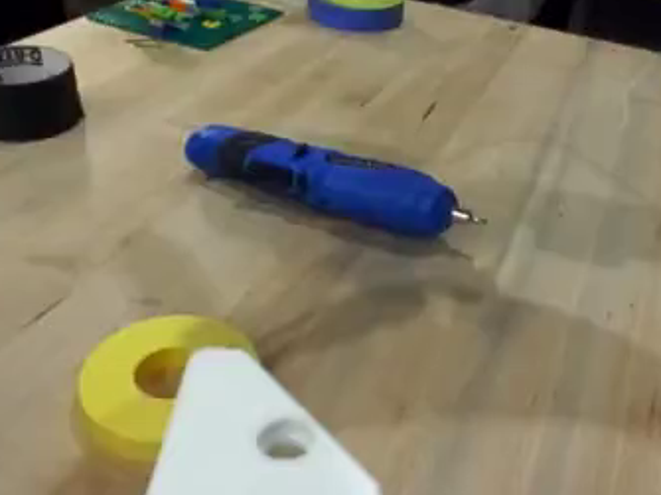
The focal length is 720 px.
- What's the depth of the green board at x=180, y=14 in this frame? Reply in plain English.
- The green board at x=180, y=14 lies at roughly 33.3 in from the camera.
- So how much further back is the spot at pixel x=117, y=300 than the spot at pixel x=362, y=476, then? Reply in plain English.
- Relative to the camera, the spot at pixel x=117, y=300 is deeper than the spot at pixel x=362, y=476 by 12.2 in.
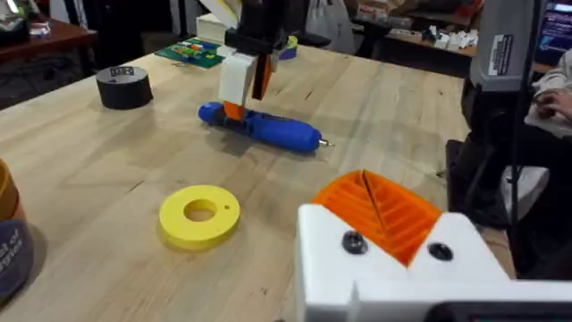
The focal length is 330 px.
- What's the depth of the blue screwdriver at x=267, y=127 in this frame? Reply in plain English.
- The blue screwdriver at x=267, y=127 lies at roughly 19.5 in from the camera.
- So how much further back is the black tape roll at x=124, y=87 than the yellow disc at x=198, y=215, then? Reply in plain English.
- Relative to the camera, the black tape roll at x=124, y=87 is deeper than the yellow disc at x=198, y=215 by 6.7 in.
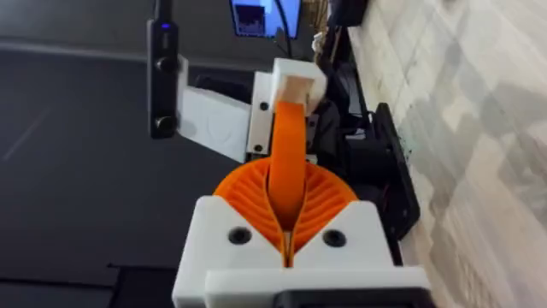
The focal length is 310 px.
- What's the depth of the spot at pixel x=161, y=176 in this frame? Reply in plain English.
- The spot at pixel x=161, y=176 lies at roughly 104.9 in from the camera.
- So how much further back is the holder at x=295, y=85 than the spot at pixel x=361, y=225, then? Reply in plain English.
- Relative to the camera, the holder at x=295, y=85 is deeper than the spot at pixel x=361, y=225 by 3.7 in.
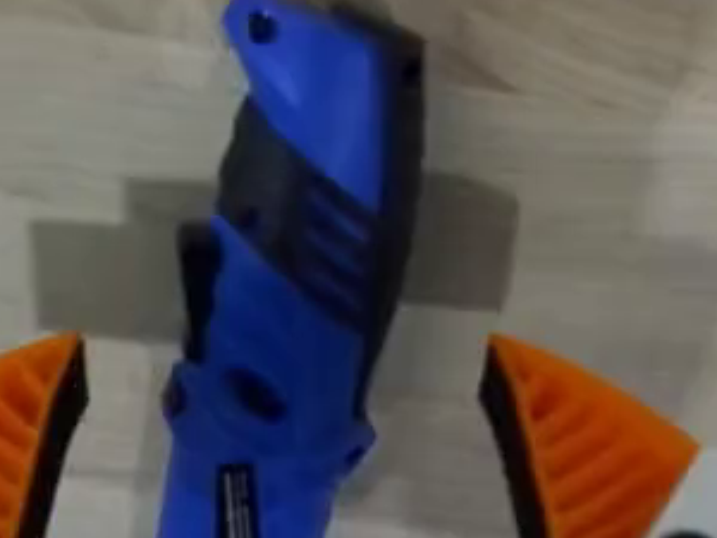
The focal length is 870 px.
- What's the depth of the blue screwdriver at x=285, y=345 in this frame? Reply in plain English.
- The blue screwdriver at x=285, y=345 lies at roughly 8.0 in from the camera.
